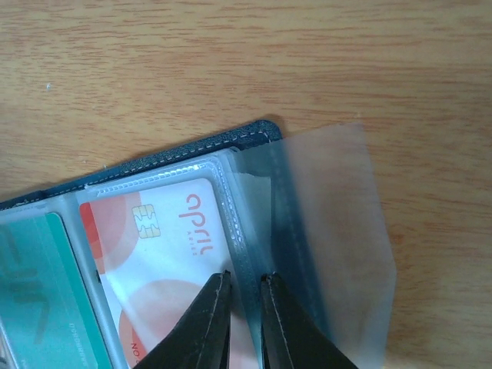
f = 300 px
on the wrist cam picture how far up or down is the teal credit card located at (47, 314) from where the fingers aim Answer: Nudge it 3.3 cm down.
What's the sideways correction so the jaws line up with the teal credit card located at (47, 314)? Answer: I'd say 8.3 cm to the left.
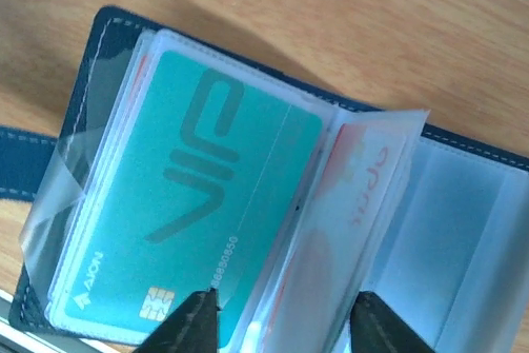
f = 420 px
on the wrist cam picture how far up or down is the teal credit card located at (186, 217) from where the fingers aim Answer: Nudge it 0.3 cm up.
What's the sideways correction so the jaws line up with the teal credit card located at (186, 217)? Answer: I'd say 3.0 cm to the left.
